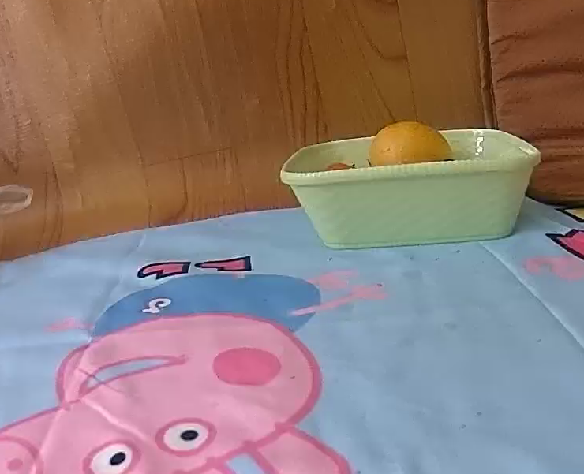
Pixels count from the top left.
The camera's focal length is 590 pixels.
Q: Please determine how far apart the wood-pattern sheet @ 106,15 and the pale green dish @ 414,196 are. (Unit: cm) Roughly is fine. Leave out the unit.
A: 32
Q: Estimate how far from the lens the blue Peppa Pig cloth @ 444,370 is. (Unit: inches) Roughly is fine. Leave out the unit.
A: 9
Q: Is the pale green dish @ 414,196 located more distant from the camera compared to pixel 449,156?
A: Nope
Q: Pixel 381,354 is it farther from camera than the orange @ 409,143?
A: Nope
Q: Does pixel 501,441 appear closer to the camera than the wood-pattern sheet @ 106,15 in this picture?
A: Yep
